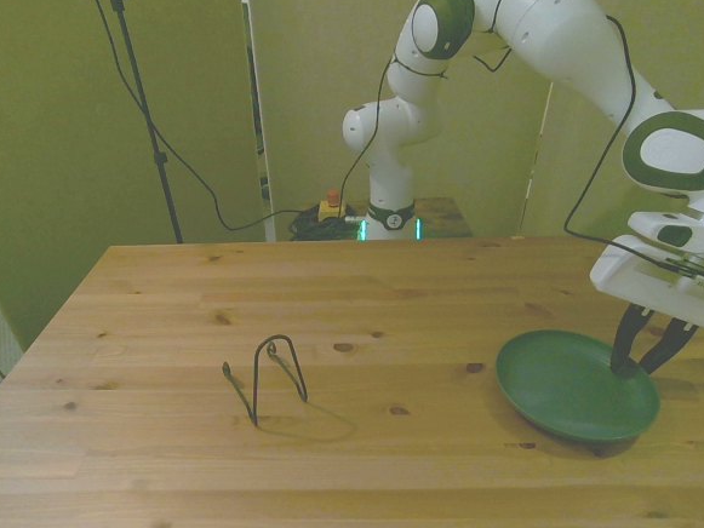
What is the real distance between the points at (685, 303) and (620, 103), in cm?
29.4
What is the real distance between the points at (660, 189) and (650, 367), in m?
0.229
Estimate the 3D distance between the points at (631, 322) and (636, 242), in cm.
11.0
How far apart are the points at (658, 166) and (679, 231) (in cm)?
7.9
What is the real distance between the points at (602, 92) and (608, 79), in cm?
1.9
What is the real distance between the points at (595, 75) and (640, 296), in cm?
31.5
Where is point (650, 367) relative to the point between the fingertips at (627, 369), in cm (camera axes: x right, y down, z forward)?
2.0, -0.6, -1.5
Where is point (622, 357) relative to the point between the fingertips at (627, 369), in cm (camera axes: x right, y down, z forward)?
-1.6, -1.9, -1.5
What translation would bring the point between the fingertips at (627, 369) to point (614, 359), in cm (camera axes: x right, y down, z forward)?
-2.3, -1.6, -1.1
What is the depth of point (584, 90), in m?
0.671
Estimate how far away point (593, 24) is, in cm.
59.9
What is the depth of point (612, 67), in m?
0.642
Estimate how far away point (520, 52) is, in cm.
66.0
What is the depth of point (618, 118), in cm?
66.6
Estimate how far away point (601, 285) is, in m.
0.574
